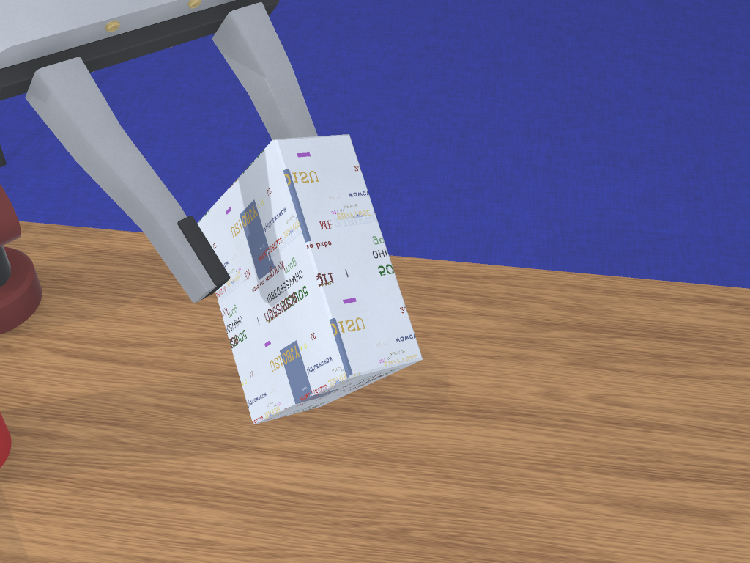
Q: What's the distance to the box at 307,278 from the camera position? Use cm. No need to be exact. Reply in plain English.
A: It's about 28 cm away.
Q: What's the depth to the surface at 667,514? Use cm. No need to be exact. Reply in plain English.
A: I'd estimate 64 cm.
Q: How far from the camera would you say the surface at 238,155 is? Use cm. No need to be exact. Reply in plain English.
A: The camera is 222 cm from the surface at 238,155.
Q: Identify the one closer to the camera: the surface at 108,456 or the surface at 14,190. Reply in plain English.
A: The nearer one is the surface at 108,456.
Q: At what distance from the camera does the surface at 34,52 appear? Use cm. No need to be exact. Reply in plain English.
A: About 28 cm from the camera.
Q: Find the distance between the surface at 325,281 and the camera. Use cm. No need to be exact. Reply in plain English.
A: The camera is 28 cm from the surface at 325,281.
